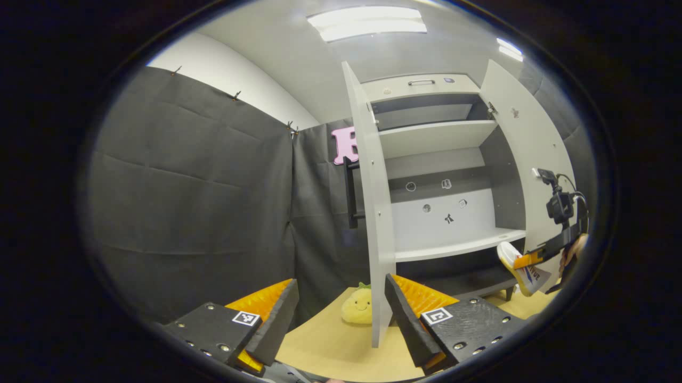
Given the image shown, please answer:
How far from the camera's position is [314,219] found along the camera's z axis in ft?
3.35

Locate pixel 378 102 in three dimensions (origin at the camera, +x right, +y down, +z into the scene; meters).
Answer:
(0.167, -0.473, 0.661)

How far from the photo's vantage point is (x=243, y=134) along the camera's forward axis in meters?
1.03

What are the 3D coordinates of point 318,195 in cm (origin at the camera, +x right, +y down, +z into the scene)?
(-14.0, 1.2, 103.2)

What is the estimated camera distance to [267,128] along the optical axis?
4.162ft

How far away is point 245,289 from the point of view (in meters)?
0.72

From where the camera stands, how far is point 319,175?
3.468 ft

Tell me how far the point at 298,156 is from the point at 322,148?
0.609 ft

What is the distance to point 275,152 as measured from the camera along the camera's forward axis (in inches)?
46.66

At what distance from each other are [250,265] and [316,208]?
57.8 centimetres

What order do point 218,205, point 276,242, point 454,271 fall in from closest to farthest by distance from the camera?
point 454,271 → point 218,205 → point 276,242

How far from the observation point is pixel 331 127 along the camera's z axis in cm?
113.5

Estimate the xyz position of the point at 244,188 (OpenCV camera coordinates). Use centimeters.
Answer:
(-62.2, -4.1, 96.7)

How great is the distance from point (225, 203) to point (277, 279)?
0.65 m

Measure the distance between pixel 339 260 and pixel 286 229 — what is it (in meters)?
0.45

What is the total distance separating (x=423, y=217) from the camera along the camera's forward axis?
69.5 cm

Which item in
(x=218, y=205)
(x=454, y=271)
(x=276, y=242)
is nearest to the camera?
(x=454, y=271)

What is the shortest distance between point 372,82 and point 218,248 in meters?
1.26

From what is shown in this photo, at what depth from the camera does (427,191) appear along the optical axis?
0.71 metres

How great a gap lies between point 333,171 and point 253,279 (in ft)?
2.96

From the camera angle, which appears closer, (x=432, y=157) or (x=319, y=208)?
(x=432, y=157)

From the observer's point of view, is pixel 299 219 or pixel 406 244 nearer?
pixel 406 244

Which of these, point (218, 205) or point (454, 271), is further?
point (218, 205)
